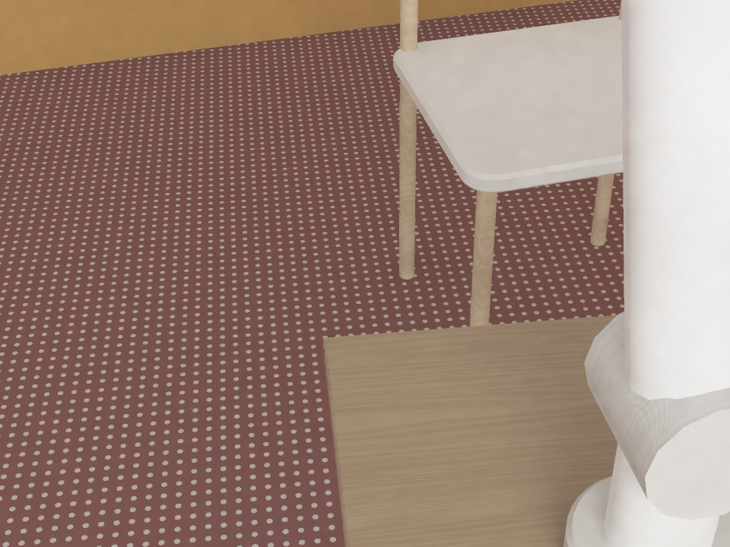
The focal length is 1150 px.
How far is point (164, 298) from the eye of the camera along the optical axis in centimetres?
208.7

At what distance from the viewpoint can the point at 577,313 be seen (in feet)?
6.68

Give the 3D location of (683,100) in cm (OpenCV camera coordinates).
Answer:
(15.3, -8.3, 55.5)

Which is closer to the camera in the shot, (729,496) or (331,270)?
(729,496)

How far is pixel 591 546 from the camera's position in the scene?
2.640 feet

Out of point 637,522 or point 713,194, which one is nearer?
point 713,194

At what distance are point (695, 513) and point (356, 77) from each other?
2.13 metres

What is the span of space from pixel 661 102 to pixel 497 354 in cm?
48.2

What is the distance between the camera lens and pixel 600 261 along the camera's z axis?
2156mm

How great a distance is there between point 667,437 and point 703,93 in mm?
220

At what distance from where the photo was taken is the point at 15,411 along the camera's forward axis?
1.86 meters

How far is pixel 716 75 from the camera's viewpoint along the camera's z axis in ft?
1.78

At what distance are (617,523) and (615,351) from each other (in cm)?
13.1

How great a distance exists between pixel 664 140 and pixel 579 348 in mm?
469

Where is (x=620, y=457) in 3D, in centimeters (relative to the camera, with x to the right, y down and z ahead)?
(16.8, 12.1, 75.8)

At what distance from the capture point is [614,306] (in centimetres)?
205.0

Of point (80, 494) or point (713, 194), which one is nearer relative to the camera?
point (713, 194)

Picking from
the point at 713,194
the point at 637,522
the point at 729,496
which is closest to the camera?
the point at 713,194

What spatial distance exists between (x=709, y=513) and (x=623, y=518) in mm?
69

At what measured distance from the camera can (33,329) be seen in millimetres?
2025

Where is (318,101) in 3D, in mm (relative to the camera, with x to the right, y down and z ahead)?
(-106, -397, 2658)

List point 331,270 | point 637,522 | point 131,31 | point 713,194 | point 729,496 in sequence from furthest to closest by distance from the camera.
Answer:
point 131,31
point 331,270
point 637,522
point 729,496
point 713,194

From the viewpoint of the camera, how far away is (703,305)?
634 millimetres
